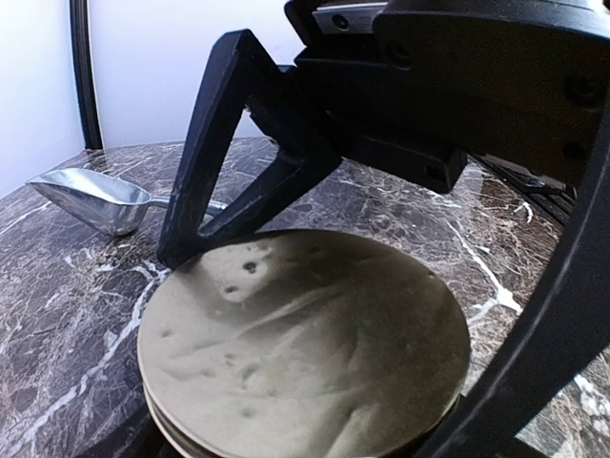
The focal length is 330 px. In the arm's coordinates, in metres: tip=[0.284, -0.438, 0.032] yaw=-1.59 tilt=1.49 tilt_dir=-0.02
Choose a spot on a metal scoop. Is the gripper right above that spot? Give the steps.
Metal scoop: at (111, 204)
Where the gripper would land: (304, 404)
Offset right in the image: about -0.139 m
Offset up in the image: about 0.141 m
Image right, in the arm's axes = (cos(yaw), sin(yaw)) = (cos(-1.59), sin(-1.59)) = (-0.019, -1.000)
Image up, in the arm's axes = (-sin(yaw), cos(yaw)) = (1.000, -0.019)
Move = offset right * image right + offset up * image up = -0.139 * (-0.019, -1.000) + 0.141 * (1.000, -0.019) = (0.144, 0.136) m
Target = tip + move = (0.284, -0.438) + (0.144, 0.136) = (0.428, -0.302) m
Distance to move = sqrt(0.144^2 + 0.136^2) = 0.198 m
Lined up (within 0.02 m)? 0.198 >= 0.02, so no
